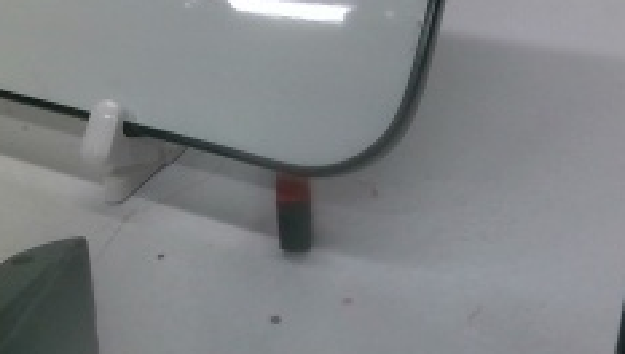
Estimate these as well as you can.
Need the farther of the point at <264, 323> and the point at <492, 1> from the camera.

point at <492, 1>

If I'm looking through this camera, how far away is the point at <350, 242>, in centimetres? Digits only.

19.2

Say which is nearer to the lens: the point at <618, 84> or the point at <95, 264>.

point at <95, 264>

